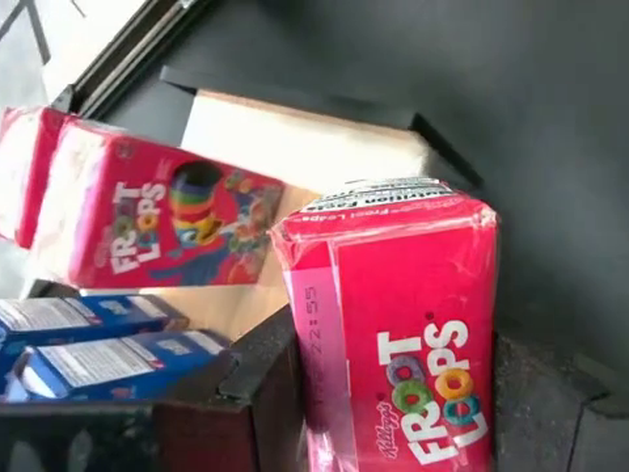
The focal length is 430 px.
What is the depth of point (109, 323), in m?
0.261
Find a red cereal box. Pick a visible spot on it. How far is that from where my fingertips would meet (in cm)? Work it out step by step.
Where the fingertips would meet: pixel (387, 314), depth ~ 11.0 cm
Red cereal box: pixel (156, 216), depth ~ 21.0 cm
Forward = object depth - fingertip depth = 21.0 - 11.0 = 10.0 cm
Right of the fingertips ~ -10.5 cm
Down from the fingertips ~ -3.0 cm
Total distance = sqrt(forward**2 + right**2 + down**2) = sqrt(10.0**2 + (-10.5)**2 + (-3.0)**2) = 14.8 cm
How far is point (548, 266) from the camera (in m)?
0.335
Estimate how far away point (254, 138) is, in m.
0.297
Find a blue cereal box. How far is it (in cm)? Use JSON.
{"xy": [5, 325], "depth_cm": 21.7}
